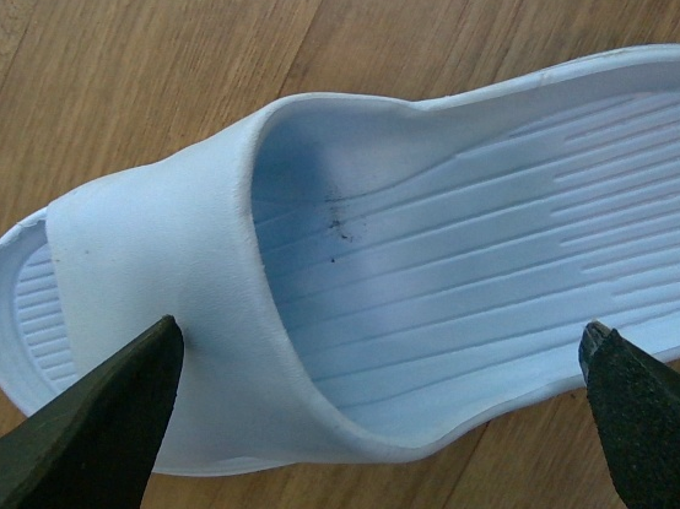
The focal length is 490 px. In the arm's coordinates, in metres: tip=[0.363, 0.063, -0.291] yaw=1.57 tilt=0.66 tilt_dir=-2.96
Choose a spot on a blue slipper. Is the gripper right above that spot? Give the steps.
Blue slipper: at (431, 260)
Where the gripper would land: (379, 319)
Gap right in the image ≈ 0.014 m
Gap up in the image ≈ 0.017 m
Image right, in the arm's axes = (cos(yaw), sin(yaw)) = (cos(1.57), sin(1.57)) = (0.001, 1.000)
Image up, in the arm's axes = (-sin(yaw), cos(yaw)) = (-1.000, 0.001)
Move = gap right * image right + gap up * image up = 0.014 * (0.001, 1.000) + 0.017 * (-1.000, 0.001) = (-0.017, 0.014) m
Goal = tip + move = (0.363, 0.063) + (-0.017, 0.014) = (0.346, 0.077) m
Length of the move = sqrt((-0.017)^2 + 0.014^2) = 0.022 m
Lined up (within 0.02 m)? 0.022 >= 0.02, so no
